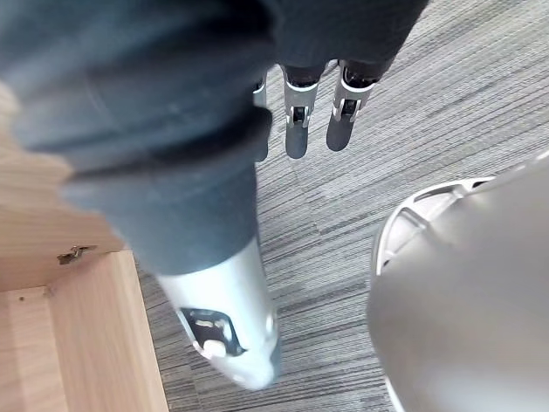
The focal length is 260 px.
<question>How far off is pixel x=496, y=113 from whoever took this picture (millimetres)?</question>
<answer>Approx. 502 mm.</answer>
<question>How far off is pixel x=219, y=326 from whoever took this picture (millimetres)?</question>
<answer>Approx. 69 mm.</answer>
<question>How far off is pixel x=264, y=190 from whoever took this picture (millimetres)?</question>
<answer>Approx. 671 mm.</answer>
